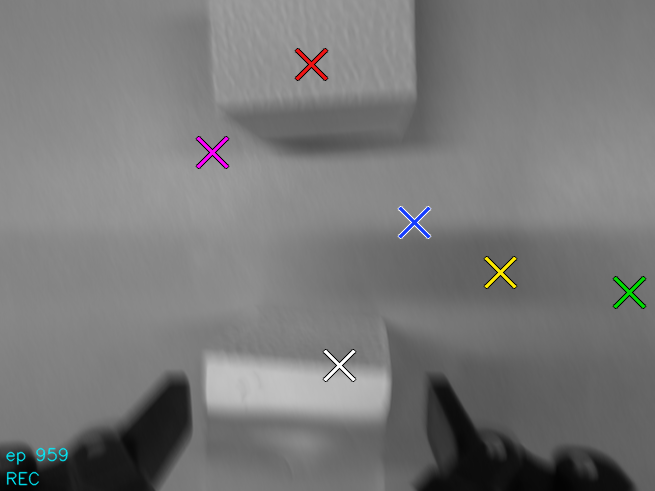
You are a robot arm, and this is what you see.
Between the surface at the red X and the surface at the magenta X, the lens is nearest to the surface at the red X.
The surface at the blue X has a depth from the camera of 176 mm.
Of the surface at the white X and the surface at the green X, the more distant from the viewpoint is the surface at the green X.
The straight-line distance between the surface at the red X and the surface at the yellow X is 118 mm.
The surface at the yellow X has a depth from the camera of 174 mm.
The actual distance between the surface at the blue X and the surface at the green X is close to 97 mm.
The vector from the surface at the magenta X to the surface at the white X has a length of 111 mm.
